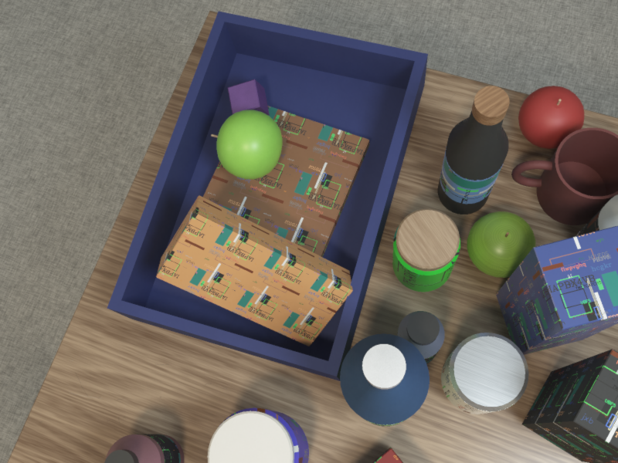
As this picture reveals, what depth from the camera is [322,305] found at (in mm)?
724

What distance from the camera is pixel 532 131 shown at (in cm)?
78.0

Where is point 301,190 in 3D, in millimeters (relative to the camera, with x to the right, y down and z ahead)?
(-9, -48, 819)

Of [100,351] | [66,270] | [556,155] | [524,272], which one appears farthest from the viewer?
[66,270]

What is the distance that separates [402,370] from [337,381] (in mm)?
308

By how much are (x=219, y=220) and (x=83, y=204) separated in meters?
1.350

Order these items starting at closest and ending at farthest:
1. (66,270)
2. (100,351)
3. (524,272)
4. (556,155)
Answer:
(524,272) < (556,155) < (100,351) < (66,270)

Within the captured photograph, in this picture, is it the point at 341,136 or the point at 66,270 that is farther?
the point at 66,270

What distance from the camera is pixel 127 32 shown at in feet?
6.739

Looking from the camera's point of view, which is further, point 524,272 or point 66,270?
point 66,270

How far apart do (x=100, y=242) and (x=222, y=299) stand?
125.5 cm

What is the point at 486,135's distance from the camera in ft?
2.061

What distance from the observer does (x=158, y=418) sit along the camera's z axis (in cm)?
77.9

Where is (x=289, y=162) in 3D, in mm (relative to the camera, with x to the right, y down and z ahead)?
(-24, -84, 831)

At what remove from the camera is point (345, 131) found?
0.851 meters

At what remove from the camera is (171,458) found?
717 millimetres

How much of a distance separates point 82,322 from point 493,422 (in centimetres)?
48.7

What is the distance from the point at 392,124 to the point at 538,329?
32.8 centimetres

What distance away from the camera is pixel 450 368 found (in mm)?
657

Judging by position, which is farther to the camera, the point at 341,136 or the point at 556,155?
the point at 341,136

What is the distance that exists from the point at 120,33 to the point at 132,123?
30.5 cm

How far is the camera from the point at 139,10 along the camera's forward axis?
6.797 ft

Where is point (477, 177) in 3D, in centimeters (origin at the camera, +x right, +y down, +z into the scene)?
(17.0, -5.4, 69.2)
